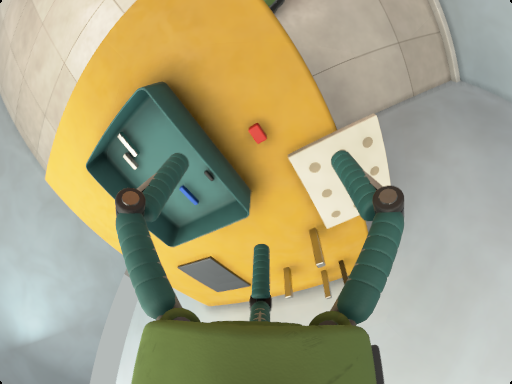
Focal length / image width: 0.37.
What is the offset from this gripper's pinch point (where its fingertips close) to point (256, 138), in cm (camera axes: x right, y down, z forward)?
(-0.2, -6.6, 8.9)

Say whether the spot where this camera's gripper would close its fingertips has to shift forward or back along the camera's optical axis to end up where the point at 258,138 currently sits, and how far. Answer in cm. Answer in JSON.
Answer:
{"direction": "forward", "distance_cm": 8.9}

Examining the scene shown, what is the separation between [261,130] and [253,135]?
1.1cm

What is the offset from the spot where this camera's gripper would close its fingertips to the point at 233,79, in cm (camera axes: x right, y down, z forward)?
(-2.8, -12.8, 5.7)

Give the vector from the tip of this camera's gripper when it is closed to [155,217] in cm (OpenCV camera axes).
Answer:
(-4.8, 0.9, -5.2)

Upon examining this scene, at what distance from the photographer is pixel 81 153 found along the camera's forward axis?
24.1 cm

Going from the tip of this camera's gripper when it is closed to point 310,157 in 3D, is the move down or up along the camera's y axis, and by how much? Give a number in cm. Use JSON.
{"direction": "up", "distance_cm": 4.6}

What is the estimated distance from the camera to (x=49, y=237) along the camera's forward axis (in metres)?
1.08

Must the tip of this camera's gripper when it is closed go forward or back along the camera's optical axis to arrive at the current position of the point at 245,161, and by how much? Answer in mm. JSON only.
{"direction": "forward", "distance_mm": 123}

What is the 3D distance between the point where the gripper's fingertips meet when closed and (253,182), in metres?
0.14

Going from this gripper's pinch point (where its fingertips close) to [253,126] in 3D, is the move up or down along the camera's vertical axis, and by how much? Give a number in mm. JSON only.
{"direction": "up", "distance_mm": 78}

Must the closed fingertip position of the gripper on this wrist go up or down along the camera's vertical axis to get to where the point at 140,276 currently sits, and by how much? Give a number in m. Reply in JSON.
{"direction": "down", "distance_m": 0.026}

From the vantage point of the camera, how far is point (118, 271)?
5.612ft

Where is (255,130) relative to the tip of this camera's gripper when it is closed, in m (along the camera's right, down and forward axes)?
(-0.004, -0.073, 0.083)

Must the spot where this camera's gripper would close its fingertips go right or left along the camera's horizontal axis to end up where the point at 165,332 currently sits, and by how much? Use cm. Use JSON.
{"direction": "left", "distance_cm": 2.4}

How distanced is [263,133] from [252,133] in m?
0.01

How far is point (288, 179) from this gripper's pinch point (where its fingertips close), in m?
0.15

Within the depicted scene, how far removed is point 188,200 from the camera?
0.968ft

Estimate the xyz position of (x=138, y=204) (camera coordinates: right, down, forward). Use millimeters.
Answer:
(-48, 5, 69)

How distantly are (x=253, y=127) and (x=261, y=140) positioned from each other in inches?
0.73
